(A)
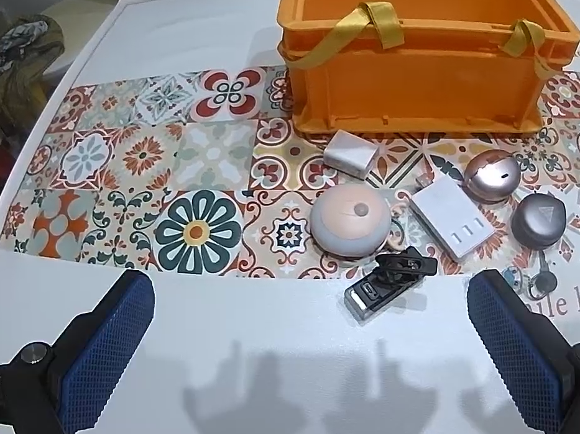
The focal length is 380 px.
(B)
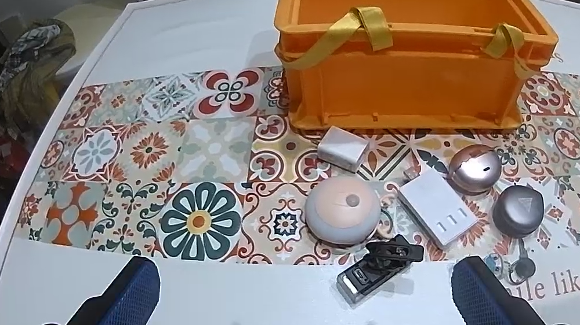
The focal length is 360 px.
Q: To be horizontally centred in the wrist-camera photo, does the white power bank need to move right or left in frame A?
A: left
